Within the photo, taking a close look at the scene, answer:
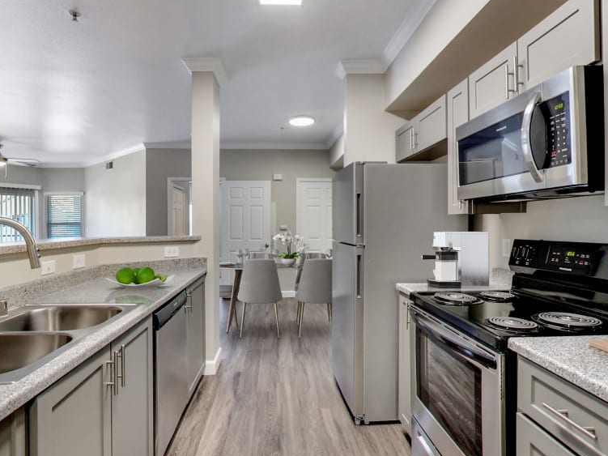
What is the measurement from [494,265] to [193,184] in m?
2.31

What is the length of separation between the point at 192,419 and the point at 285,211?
443 centimetres

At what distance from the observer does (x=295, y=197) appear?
21.5 ft

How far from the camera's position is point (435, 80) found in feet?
8.29

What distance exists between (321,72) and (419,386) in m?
2.67

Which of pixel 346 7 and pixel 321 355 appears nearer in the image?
pixel 346 7

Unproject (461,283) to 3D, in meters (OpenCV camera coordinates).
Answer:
(0.90, 0.32, 2.21)

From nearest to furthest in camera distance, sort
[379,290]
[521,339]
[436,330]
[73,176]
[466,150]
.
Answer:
1. [521,339]
2. [436,330]
3. [466,150]
4. [379,290]
5. [73,176]

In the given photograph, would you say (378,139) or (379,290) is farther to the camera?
(378,139)

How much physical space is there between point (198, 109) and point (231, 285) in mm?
3732

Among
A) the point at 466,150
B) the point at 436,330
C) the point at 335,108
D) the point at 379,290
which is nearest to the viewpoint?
the point at 436,330

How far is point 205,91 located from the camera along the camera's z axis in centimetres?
314

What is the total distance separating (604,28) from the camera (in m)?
1.19

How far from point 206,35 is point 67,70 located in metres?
1.58

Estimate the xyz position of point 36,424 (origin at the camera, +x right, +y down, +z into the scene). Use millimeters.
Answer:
(-622, 456, 871)

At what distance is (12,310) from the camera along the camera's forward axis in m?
1.54

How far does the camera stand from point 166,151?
6.63 m

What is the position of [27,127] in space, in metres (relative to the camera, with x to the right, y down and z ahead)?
(-3.91, -1.42, 5.23)

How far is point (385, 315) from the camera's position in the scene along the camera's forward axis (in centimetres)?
235

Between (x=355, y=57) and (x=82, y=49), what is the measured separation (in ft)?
7.08

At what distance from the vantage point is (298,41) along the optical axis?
2.80 meters

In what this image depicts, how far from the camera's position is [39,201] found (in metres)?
8.10

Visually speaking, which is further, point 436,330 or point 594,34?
point 436,330
